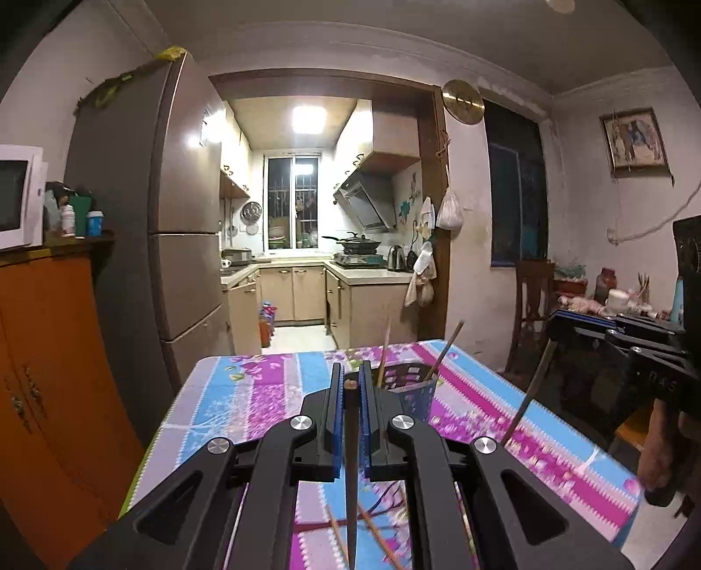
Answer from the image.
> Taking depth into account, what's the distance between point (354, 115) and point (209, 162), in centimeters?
161.6 centimeters.
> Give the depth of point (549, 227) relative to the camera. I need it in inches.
73.5 inches.
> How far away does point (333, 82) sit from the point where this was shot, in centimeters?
127.3 centimeters.
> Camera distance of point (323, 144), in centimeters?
310.3 centimeters.
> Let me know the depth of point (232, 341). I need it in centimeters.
171.8 centimeters.
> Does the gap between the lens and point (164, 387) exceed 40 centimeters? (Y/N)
Y.
